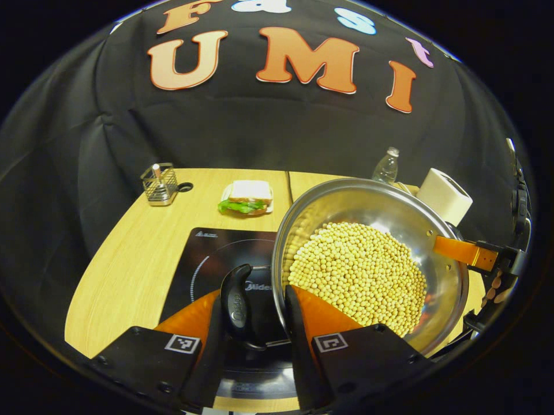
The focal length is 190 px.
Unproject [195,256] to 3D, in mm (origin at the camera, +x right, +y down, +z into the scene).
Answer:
(-132, 93, 272)

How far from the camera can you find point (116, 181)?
0.589 m

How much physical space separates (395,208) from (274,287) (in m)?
0.226

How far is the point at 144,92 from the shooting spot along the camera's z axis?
446mm

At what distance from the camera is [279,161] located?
0.733m

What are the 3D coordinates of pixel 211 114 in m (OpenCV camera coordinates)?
(-0.228, -0.392, 0.566)

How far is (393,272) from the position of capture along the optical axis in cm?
19.9

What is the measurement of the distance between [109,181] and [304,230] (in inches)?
33.25

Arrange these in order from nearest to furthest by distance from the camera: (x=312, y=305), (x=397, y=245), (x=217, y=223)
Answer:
(x=312, y=305), (x=397, y=245), (x=217, y=223)

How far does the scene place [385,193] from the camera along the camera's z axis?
0.234 meters

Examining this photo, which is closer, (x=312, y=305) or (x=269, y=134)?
(x=312, y=305)

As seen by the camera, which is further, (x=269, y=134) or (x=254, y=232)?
(x=269, y=134)

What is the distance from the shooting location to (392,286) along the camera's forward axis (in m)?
0.183

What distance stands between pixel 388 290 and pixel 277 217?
319mm

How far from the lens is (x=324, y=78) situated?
19.21 inches

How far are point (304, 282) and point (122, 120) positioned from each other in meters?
0.922

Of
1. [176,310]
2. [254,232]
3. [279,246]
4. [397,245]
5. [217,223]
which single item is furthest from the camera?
[217,223]

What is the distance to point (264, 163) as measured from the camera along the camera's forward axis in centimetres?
73.7

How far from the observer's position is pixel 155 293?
23.6 cm

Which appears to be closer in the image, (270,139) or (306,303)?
(306,303)

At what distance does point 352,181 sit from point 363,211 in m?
0.056

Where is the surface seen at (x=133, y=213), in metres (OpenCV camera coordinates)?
(-0.395, 0.018, 0.400)

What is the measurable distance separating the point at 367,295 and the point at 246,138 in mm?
667
